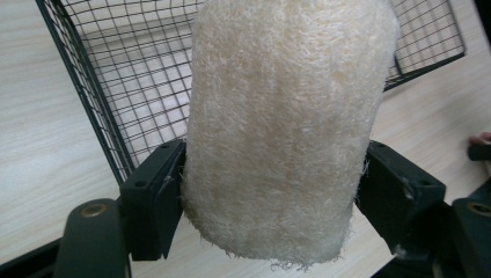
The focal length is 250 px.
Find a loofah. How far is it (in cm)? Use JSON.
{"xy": [292, 56], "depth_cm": 5.9}
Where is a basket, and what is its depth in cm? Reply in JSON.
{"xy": [123, 41], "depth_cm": 22.3}
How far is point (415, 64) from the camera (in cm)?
36.4
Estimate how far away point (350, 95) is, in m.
0.063
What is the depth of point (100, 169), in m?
0.207
